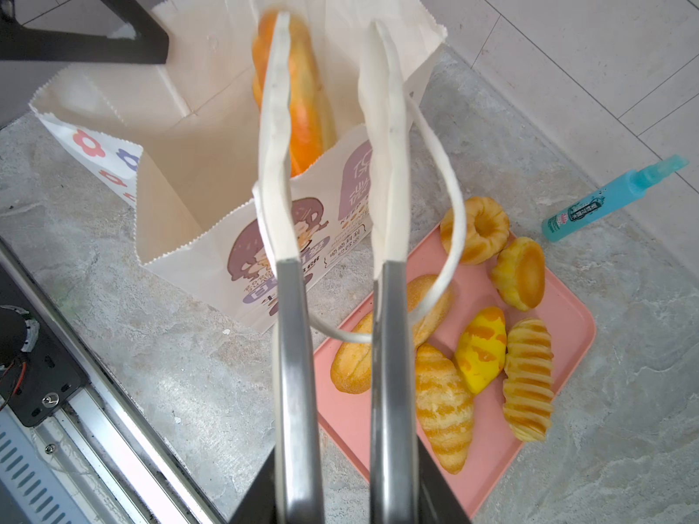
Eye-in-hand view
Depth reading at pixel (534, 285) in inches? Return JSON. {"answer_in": 15.8}
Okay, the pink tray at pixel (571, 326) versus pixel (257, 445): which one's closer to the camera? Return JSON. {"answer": "pixel (257, 445)"}
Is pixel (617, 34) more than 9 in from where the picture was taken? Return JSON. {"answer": true}
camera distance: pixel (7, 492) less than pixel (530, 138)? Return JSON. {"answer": true}
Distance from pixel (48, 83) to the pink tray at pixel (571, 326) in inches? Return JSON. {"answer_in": 23.1}
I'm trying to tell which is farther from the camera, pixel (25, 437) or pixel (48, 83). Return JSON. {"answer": "pixel (25, 437)"}
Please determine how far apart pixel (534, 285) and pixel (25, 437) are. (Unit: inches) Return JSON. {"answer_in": 25.4}
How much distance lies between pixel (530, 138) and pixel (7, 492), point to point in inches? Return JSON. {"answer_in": 33.2}
